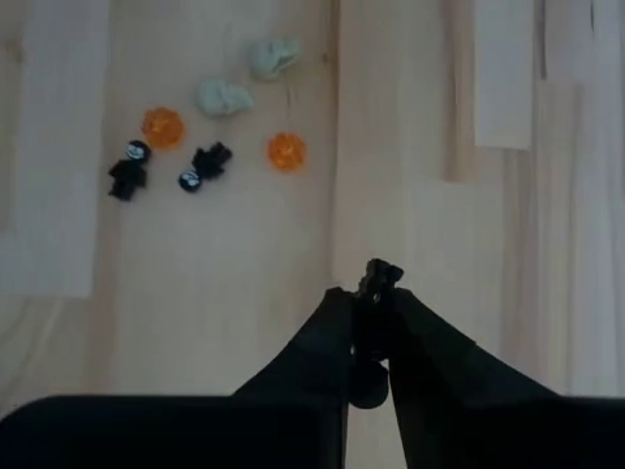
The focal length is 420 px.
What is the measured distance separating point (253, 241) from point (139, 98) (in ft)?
0.353

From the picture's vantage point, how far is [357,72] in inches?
10.71

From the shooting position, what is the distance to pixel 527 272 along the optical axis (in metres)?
0.278

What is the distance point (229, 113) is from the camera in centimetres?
25.9

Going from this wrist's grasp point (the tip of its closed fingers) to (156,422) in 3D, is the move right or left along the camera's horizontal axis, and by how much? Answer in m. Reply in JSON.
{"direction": "left", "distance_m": 0.026}

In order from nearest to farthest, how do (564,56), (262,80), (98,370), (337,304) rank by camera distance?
1. (337,304)
2. (98,370)
3. (262,80)
4. (564,56)

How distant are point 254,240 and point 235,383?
85 millimetres

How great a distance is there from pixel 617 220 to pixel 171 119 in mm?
304

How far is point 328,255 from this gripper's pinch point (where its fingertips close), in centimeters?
15.3

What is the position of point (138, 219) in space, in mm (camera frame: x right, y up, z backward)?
(-101, 9, -248)

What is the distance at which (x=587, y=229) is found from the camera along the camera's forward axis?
0.941 feet

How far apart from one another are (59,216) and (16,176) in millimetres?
32

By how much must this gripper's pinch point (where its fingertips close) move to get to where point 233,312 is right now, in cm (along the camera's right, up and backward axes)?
(-5.9, -2.6, -14.3)

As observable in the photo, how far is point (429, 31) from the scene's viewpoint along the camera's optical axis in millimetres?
281

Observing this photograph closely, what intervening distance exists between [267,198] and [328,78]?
0.086m

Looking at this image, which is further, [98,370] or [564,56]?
[564,56]

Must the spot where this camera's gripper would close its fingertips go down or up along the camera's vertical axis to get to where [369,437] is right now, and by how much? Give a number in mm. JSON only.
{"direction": "down", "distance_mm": 105}

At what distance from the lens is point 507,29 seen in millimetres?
289

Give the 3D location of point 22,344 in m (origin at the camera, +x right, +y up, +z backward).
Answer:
(-0.160, -0.061, -0.235)

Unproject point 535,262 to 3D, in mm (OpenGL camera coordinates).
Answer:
(150, -19, -280)

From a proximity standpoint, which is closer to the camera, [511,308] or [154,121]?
[154,121]

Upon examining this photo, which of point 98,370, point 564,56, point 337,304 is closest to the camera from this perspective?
point 337,304

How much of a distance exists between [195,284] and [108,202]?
6.9 cm

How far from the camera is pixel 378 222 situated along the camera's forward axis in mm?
267

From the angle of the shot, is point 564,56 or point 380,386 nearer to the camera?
point 380,386

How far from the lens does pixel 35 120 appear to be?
24.3cm

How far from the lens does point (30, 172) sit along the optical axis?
24.1 cm
